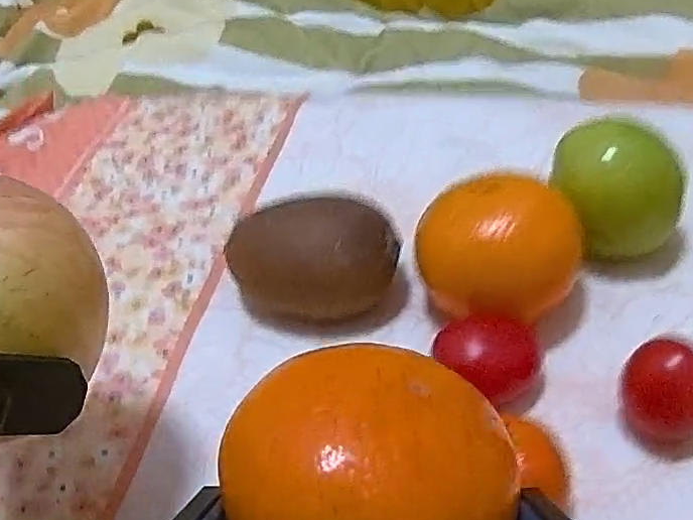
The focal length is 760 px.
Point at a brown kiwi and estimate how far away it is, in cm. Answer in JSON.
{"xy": [310, 256], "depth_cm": 25.9}
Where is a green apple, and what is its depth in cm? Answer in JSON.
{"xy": [618, 187], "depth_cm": 25.2}
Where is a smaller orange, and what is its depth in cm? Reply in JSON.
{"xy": [499, 256], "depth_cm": 23.9}
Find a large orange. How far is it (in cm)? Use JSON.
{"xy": [368, 483], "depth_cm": 11.5}
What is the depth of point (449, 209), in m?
0.251
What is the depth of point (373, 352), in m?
0.135
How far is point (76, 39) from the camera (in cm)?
92.9
